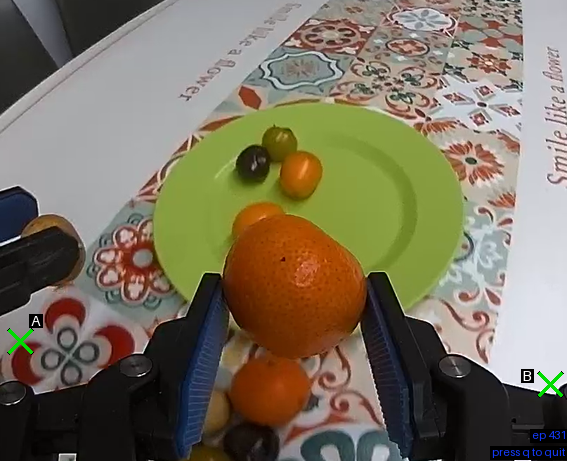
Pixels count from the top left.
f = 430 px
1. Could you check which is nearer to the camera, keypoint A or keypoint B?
Keypoint B.
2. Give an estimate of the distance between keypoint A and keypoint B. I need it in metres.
0.352 meters.
